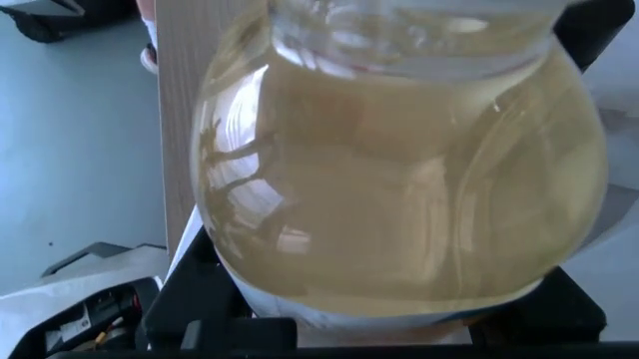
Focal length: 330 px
Distance from camera: which is greater, the point at (205, 62) or the point at (34, 167)? Reply in plain English.
Of the point at (205, 62) and the point at (34, 167), the more remote from the camera is the point at (34, 167).
Which has more distance from the camera: the point at (82, 257) or the point at (623, 134)? Reply in plain English.
Of the two, the point at (623, 134) and the point at (82, 257), the farther is the point at (82, 257).
Compute the depth of the point at (27, 135) in camera coordinates. Reply in plain English.
Along the camera's viewing axis, the point at (27, 135) is 48.0 inches out.
How far are the point at (205, 62) and the point at (121, 268) from each other? Reply in plain English.
In the real scene, the point at (205, 62) and the point at (121, 268) are separated by 22.1 inches, point to point.
Is the point at (109, 315) less than 20 inches out from the lens?
No
How far away from the viewer does the point at (121, 268) sit? Reply in plain English.
The point at (121, 268) has a depth from the camera of 26.4 inches.
How much is the distance from the point at (34, 167) to the point at (82, 257)? Reply in plain English.
The vector from the point at (34, 167) to the point at (82, 257) has a length of 26.4 inches.
